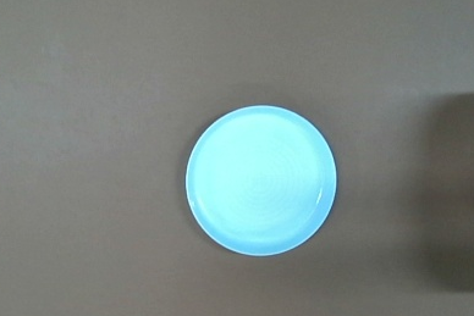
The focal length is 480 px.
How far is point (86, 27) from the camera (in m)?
0.58
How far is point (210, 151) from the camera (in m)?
0.59
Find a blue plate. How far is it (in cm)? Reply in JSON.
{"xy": [260, 172], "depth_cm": 59.7}
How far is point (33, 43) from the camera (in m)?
0.58
